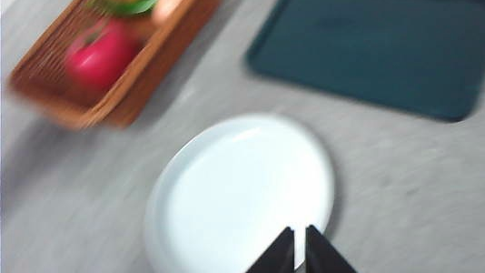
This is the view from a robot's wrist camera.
Looking down the gripper's axis, how far ahead of the tips is the white plate @ (238,201)?
1. 252 mm
2. 1565 mm
3. 463 mm
4. 852 mm
-> 1. 252 mm
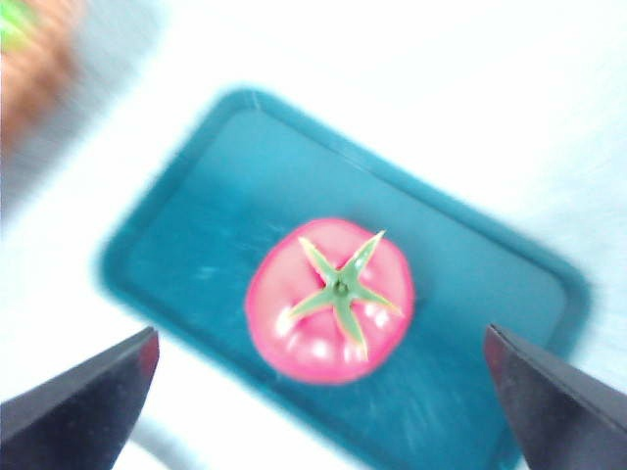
Looking down the gripper's axis, how far ahead of the tips is the tomato @ (330,301)?
1. 64 mm
2. 17 mm
3. 126 mm
4. 33 mm
-> 1. 64 mm
